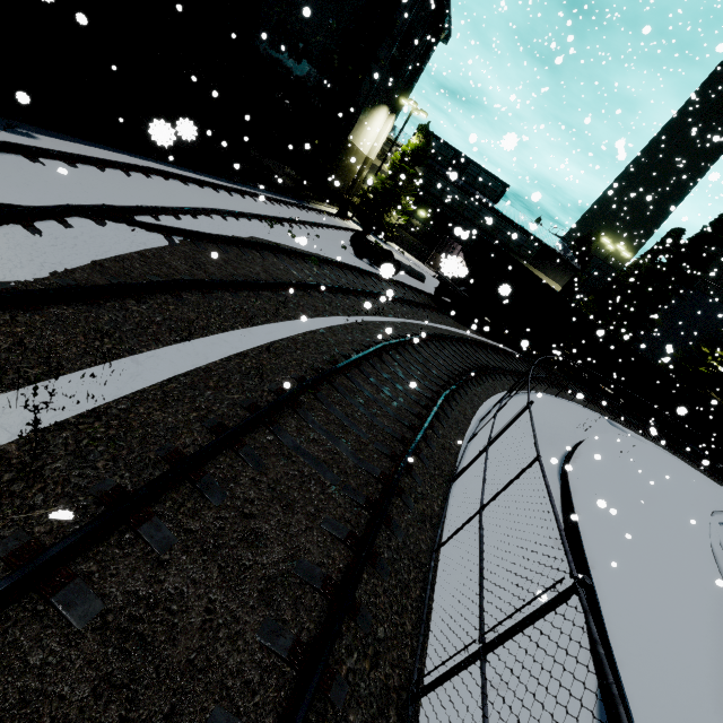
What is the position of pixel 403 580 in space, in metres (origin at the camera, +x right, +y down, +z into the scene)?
(0.51, 2.63, 4.34)

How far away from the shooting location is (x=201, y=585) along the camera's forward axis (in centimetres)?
308

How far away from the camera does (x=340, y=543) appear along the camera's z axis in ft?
13.7

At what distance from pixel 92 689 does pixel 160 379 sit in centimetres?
331

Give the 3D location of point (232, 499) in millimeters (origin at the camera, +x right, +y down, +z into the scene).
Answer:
(-1388, 1485, 3879)

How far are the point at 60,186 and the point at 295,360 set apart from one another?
5.68 metres

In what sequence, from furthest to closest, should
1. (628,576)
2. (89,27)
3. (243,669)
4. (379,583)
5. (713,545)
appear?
(713,545)
(89,27)
(628,576)
(379,583)
(243,669)

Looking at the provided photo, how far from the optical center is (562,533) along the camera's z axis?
3.03 meters

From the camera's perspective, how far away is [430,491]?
6.12 metres

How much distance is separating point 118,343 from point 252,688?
13.9 feet

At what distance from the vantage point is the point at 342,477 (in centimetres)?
511

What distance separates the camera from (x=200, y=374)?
209 inches

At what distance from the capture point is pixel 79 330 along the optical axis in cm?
460

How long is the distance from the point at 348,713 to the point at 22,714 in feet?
7.22

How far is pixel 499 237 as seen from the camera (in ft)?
113

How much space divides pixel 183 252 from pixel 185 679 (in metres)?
7.66

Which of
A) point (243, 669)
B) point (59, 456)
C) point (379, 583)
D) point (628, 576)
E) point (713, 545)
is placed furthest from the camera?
point (713, 545)

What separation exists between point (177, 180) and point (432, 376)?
10.4m

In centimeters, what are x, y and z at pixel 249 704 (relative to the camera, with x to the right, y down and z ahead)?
(-82, 250, 264)

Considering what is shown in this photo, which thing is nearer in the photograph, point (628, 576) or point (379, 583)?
point (379, 583)

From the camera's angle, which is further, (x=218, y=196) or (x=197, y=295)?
(x=218, y=196)

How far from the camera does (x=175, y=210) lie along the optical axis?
915 centimetres

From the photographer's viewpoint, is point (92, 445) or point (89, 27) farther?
point (89, 27)
